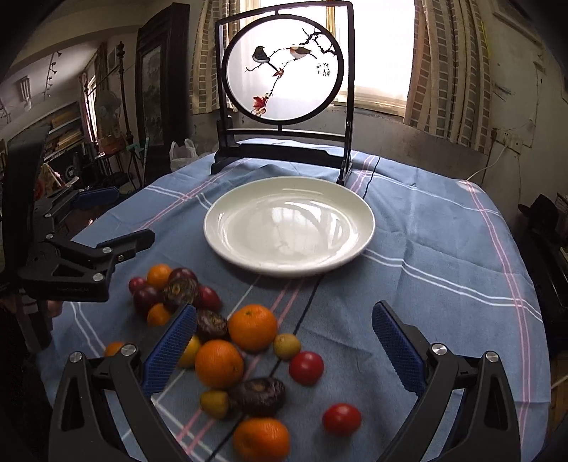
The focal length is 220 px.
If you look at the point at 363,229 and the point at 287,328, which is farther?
the point at 363,229

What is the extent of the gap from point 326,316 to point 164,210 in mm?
376

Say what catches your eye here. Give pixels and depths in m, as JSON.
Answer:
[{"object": "wrinkled passion fruit", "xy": [180, 290], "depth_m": 0.188}, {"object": "table", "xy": [443, 249], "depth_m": 0.296}, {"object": "white plate", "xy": [220, 227], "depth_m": 0.326}, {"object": "small yellow-green fruit", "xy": [287, 345], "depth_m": 0.175}]

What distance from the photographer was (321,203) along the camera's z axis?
387 mm

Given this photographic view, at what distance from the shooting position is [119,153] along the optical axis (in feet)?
6.889

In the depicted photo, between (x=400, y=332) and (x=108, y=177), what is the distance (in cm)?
366.9

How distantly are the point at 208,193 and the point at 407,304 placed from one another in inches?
15.78

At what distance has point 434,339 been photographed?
0.595 feet

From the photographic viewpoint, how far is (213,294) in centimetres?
21.8

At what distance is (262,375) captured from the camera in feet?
0.561

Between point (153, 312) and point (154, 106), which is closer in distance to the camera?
point (153, 312)

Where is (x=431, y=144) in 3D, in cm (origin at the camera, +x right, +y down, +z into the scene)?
(73.3, -49.3, 84.1)

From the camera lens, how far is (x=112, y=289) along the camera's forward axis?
23.4 cm

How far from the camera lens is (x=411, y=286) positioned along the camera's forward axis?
24.3 centimetres

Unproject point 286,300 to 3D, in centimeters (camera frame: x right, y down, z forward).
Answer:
(0.1, 6.5, 24.0)

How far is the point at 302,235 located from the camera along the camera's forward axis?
0.323 metres

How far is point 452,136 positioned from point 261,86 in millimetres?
810

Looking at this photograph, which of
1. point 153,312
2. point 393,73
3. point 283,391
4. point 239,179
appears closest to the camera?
point 283,391
